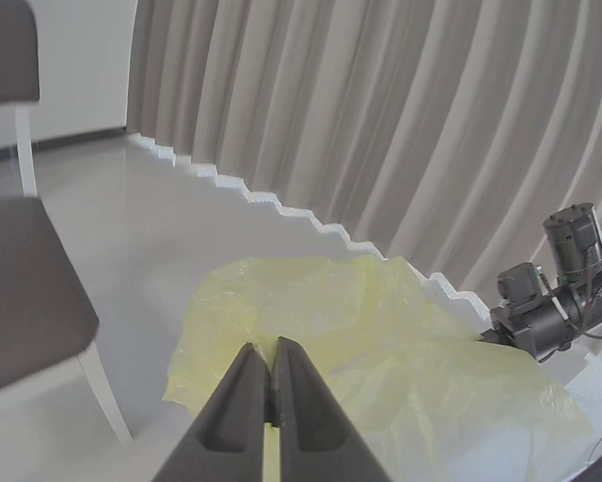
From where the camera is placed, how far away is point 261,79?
1322mm

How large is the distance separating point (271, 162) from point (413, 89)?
81.4 cm

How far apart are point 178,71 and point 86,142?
85.0cm

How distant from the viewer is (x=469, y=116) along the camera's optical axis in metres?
1.000

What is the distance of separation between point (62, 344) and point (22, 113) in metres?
0.409

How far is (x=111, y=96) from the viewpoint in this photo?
4.955 feet

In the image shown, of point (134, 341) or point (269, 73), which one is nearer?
point (134, 341)

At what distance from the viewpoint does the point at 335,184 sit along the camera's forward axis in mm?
1358

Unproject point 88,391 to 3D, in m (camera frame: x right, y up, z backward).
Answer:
(-0.480, -0.377, -0.507)

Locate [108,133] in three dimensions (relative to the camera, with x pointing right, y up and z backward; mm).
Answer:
(-1424, 768, -1647)

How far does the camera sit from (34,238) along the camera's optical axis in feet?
0.950

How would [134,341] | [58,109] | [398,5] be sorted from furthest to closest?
1. [58,109]
2. [398,5]
3. [134,341]

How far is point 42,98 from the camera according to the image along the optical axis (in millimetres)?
1063

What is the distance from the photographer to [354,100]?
46.09 inches

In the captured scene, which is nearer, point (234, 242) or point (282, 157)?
point (234, 242)

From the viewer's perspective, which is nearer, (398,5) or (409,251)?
(398,5)

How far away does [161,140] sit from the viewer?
1.699 meters

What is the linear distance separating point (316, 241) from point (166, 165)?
1076 millimetres

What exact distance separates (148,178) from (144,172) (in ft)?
0.263

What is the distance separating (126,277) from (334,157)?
1.058m

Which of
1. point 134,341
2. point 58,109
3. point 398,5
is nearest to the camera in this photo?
point 134,341

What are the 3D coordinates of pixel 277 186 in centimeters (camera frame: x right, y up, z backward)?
(-12.8, 30.7, -153.9)

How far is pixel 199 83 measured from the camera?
55.55 inches
